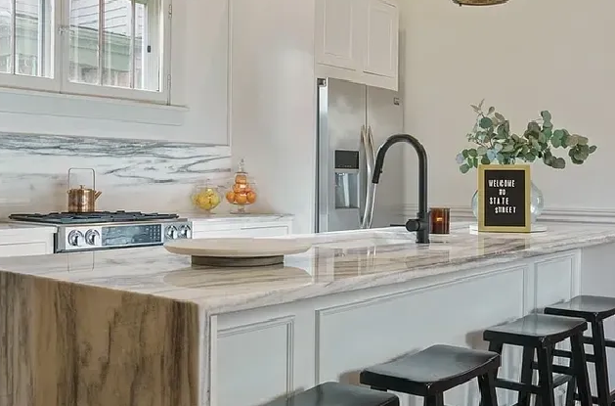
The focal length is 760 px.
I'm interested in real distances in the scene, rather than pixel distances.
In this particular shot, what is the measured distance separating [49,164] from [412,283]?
2.57 m

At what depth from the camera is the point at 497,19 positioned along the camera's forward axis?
5000 mm

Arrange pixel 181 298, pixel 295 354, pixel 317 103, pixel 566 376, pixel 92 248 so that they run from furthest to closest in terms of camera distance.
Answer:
pixel 317 103, pixel 92 248, pixel 566 376, pixel 295 354, pixel 181 298

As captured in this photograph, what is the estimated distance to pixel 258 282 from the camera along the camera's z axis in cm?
160

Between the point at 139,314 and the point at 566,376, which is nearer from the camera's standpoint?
the point at 139,314

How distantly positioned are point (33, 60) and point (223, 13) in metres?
1.37

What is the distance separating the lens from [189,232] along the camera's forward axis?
13.3 ft

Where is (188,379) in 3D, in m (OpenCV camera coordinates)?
(-0.21, 0.31, 1.40)

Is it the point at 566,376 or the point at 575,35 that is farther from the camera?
the point at 575,35

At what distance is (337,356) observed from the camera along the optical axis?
2137 millimetres

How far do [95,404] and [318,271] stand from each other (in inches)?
21.3

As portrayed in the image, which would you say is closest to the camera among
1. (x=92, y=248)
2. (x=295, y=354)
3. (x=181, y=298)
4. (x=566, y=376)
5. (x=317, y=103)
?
(x=181, y=298)

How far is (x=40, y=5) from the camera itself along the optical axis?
4.14 m

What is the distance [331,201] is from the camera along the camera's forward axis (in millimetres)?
4676

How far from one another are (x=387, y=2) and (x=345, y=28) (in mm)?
598

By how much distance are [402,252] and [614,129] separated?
9.57ft

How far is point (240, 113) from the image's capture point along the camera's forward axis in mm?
5034

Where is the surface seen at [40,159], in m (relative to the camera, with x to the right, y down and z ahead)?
(-1.39, -0.24, 4.15)

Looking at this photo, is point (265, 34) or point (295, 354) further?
point (265, 34)

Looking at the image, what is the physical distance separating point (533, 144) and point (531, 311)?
0.69 meters

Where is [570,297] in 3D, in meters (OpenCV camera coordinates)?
(1.18, 0.42, 3.34)

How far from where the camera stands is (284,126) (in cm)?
476

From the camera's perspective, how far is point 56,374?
166 cm
